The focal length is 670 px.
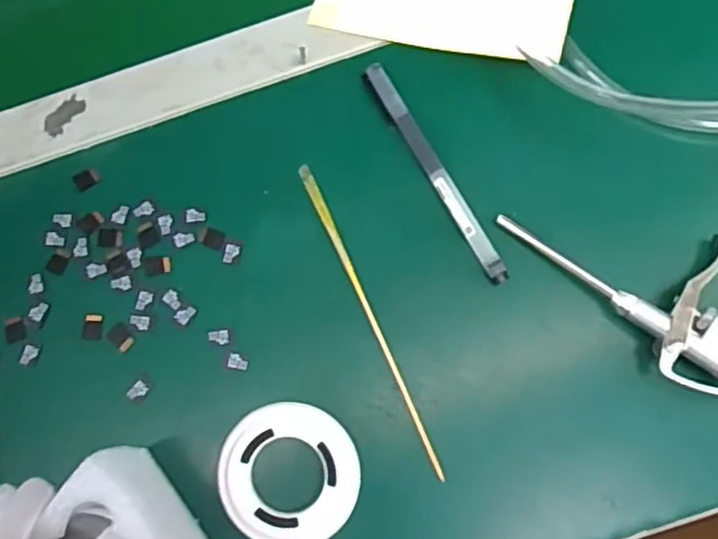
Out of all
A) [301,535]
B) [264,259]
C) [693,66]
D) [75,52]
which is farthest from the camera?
[75,52]

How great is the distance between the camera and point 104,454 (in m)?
0.289

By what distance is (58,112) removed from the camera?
40.3 centimetres

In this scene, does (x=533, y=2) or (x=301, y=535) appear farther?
(x=533, y=2)

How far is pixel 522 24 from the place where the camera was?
40.9 centimetres

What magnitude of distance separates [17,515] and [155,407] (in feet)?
0.348

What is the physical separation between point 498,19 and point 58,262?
29.9 centimetres

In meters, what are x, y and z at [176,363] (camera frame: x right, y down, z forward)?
(-0.104, 0.053, 0.368)

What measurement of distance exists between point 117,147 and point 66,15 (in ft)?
1.921

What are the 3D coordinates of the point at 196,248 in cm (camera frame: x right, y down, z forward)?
(-9.6, -1.3, 38.4)

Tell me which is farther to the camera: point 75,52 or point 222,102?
point 75,52

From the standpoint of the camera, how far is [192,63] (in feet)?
1.314

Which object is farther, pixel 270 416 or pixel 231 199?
pixel 231 199

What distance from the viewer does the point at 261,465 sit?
346mm

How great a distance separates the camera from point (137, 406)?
36.0cm

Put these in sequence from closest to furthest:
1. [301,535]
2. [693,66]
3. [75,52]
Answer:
[301,535]
[693,66]
[75,52]

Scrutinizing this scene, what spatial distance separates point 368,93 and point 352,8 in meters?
0.060

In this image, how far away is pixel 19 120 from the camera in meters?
0.397

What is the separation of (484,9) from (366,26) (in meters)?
0.071

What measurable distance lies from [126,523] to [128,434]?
92 mm

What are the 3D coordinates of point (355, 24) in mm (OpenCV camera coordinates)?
(-4, -149, 415)

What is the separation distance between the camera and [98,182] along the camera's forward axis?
0.390 meters

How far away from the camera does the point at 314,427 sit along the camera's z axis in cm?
35.0
